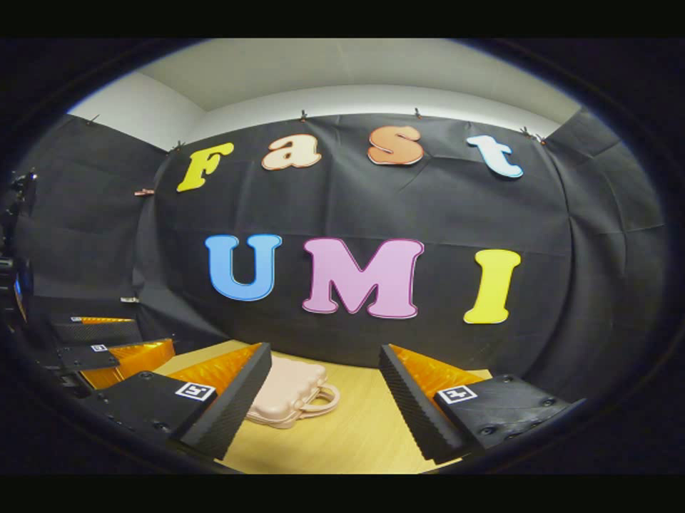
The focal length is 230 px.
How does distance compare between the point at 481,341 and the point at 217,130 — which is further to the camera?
the point at 217,130

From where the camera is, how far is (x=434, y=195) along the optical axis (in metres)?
0.724

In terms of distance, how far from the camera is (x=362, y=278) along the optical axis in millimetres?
732

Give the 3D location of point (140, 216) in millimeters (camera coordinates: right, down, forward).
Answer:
(-896, -214, 693)

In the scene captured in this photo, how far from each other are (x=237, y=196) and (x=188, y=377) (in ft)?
2.894

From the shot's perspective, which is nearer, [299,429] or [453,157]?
[299,429]

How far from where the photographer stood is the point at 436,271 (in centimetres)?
69.0

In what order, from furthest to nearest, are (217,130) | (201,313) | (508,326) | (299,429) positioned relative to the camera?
(217,130)
(201,313)
(508,326)
(299,429)

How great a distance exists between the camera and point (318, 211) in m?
0.775

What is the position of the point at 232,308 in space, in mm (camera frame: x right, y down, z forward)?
(-413, 222, 764)

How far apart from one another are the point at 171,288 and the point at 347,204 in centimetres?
84.1

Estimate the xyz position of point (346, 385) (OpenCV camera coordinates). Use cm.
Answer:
(2.2, 50.9, 67.0)

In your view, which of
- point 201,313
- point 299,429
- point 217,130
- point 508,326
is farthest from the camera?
point 217,130

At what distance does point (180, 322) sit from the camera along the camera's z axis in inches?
27.50

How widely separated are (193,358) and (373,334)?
73.2cm

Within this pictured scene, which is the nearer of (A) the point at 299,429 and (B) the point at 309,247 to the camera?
(A) the point at 299,429

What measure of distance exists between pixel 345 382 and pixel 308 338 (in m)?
0.233

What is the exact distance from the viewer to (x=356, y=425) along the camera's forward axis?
44.6cm

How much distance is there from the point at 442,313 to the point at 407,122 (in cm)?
87.0

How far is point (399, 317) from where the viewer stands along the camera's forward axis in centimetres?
69.9

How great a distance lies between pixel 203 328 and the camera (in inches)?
29.13

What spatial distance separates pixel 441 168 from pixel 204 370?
0.902 meters

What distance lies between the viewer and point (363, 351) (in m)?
0.729
